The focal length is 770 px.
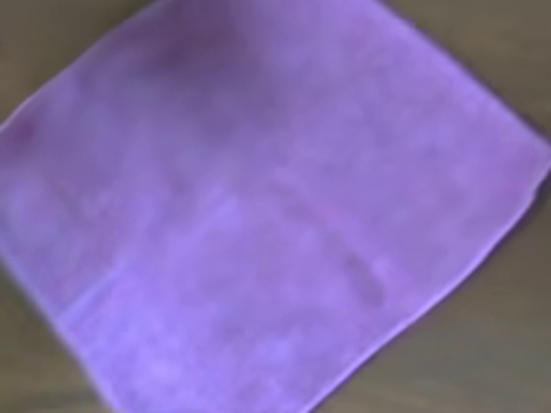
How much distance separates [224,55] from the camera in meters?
0.562

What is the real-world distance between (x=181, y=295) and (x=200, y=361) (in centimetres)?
4.5

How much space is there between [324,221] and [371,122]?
0.077 meters

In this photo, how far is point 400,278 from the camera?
46.2 centimetres

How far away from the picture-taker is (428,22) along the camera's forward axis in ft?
1.771

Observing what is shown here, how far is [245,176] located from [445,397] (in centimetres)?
19.4

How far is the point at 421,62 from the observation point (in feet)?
1.721

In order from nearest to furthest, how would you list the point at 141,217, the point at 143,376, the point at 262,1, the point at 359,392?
the point at 359,392 < the point at 143,376 < the point at 141,217 < the point at 262,1

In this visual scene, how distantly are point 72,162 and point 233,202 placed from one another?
117 millimetres

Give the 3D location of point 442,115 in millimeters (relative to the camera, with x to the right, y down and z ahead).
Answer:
(110, -60, 504)

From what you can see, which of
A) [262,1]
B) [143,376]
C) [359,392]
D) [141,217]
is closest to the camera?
[359,392]

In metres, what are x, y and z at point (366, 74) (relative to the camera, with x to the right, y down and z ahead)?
(0.063, -0.088, 0.530)

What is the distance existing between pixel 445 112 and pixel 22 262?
287 millimetres

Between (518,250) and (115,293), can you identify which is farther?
(115,293)

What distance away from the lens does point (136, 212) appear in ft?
1.715

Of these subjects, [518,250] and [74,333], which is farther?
[74,333]

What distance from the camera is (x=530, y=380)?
1.369 ft

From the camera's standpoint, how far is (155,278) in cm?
49.9

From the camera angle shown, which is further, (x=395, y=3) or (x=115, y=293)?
(x=395, y=3)

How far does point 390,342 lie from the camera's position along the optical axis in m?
0.447

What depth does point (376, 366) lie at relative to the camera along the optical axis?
44.2 centimetres

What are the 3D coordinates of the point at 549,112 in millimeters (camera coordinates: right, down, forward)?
(179, -62, 489)

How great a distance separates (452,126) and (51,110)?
0.275 m
